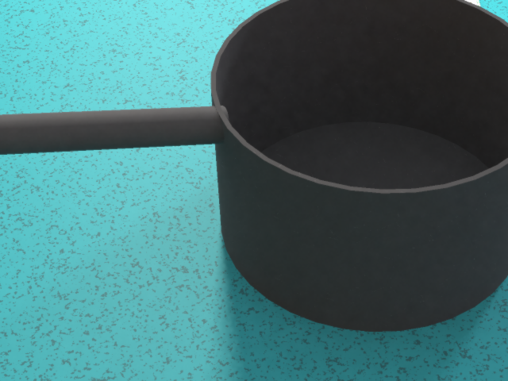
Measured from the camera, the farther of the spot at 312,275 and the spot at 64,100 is the spot at 64,100.
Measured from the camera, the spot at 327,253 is 715mm away.
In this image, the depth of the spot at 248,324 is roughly 759mm.
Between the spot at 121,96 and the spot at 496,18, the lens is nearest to the spot at 496,18.
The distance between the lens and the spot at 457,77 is 840mm.
